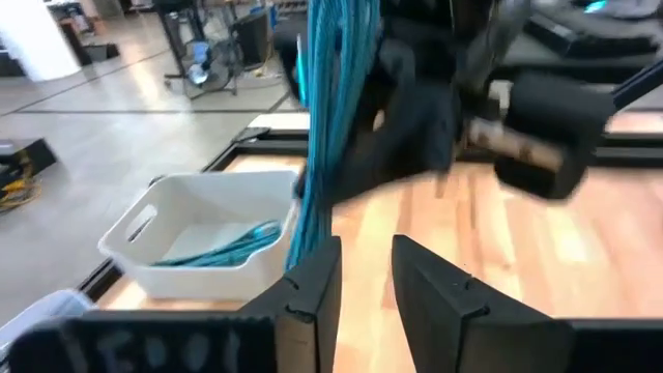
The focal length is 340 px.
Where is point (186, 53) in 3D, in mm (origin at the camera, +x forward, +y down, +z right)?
(3596, -1464, -1588)

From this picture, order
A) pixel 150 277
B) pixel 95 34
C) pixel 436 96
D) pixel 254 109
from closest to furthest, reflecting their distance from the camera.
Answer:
1. pixel 436 96
2. pixel 150 277
3. pixel 254 109
4. pixel 95 34

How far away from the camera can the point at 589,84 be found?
635mm

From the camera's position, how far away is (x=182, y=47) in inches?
141.18

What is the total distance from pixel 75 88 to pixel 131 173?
3.005 meters

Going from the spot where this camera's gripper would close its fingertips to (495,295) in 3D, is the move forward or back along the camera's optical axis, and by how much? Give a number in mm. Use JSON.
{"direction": "back", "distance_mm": 44}

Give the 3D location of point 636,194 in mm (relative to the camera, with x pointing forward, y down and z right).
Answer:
(400, 6, 364)

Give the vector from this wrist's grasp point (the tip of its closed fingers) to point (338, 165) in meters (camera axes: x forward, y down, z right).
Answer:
(0.045, -0.030, -0.008)

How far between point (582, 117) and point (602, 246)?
293mm

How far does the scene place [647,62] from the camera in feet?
1.898

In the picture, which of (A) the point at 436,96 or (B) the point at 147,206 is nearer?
(A) the point at 436,96

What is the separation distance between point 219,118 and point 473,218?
9.628 feet

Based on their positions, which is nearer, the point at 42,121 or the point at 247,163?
the point at 247,163

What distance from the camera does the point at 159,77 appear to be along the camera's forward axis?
13.909 ft

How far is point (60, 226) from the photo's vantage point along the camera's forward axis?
1.976 m

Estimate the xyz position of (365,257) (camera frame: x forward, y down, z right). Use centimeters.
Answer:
(37.8, 7.7, 3.5)

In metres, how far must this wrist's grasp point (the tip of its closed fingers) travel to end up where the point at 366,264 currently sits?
0.269

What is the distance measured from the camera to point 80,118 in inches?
137.14

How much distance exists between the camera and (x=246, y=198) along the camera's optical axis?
425 millimetres

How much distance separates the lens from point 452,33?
6.37 inches

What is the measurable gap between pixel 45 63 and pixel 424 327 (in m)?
6.217

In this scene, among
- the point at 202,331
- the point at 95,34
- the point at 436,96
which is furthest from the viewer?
the point at 95,34

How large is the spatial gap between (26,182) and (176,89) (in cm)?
181.1

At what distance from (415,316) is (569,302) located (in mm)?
301

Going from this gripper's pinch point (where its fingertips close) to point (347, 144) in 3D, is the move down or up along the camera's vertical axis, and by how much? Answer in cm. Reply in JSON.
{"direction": "up", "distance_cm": 3.9}

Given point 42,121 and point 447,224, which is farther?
point 42,121

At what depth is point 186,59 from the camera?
11.783ft
